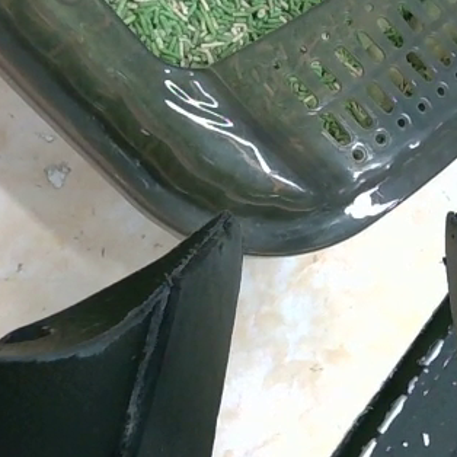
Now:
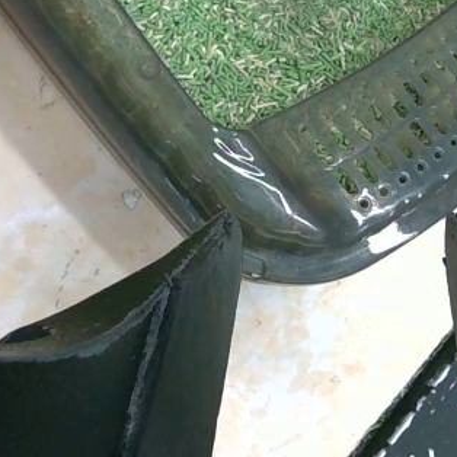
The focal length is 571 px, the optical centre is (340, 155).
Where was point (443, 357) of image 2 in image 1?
[434, 330]
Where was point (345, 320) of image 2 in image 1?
[327, 296]
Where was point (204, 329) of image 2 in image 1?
on the gripper
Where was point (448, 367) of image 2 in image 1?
[441, 343]
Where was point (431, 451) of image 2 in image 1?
[426, 436]
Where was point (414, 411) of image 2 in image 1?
[405, 394]
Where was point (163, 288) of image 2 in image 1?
on the gripper
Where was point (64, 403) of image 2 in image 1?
on the gripper
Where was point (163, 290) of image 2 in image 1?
on the gripper
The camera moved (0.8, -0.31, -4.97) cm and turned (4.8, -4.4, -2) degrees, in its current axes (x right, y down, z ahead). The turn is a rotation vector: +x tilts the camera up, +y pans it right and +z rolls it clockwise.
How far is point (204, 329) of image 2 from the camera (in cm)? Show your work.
In image 1: it moves with the camera, so can't triangulate
Estimated depth ~ 10.9 cm
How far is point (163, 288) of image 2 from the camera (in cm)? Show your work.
In image 1: it moves with the camera, so can't triangulate
Estimated depth ~ 9.5 cm
